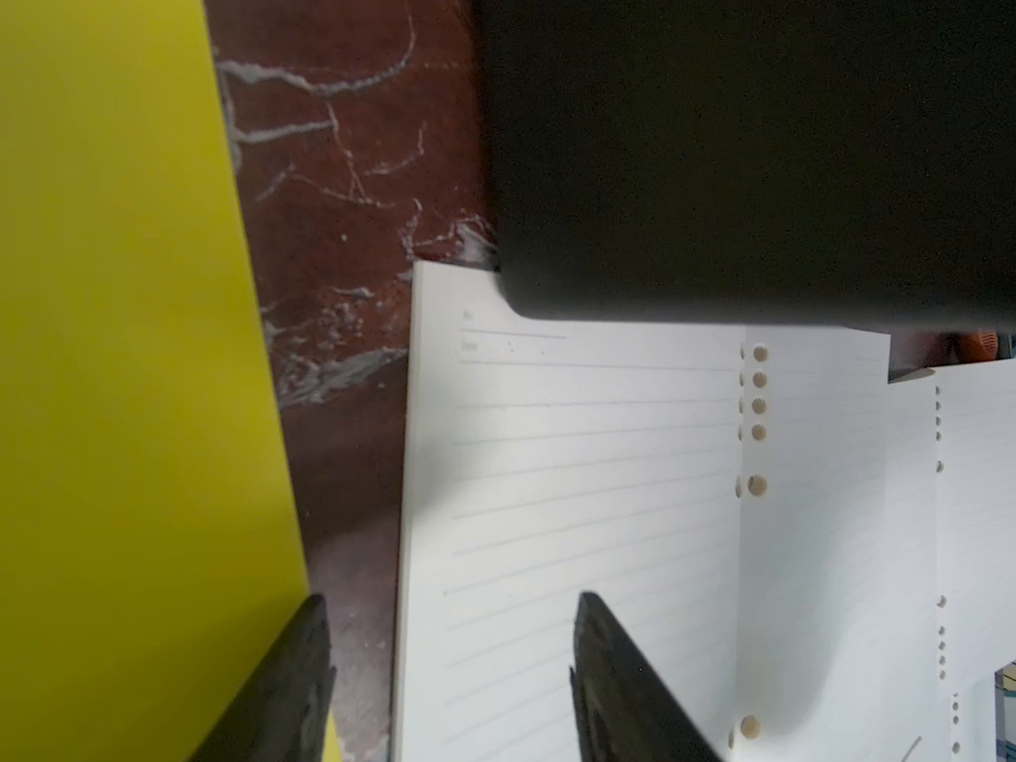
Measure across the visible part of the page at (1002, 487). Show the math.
True size: about 21.3 cm
Edges: (1001, 361), (1004, 664)
Size in the image = sqrt((1004 - 1001)^2 + (664 - 361)^2) = 303 px
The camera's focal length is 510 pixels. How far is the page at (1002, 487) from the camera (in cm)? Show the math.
Depth = focal length * true size / size in the image = 510 * 21.3 / 303 = 35.9 cm
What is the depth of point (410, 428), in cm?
11.4
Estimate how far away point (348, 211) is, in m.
0.11
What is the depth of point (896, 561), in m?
0.29
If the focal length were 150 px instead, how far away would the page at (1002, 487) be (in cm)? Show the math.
Depth = focal length * true size / size in the image = 150 * 21.3 / 303 = 10.5 cm
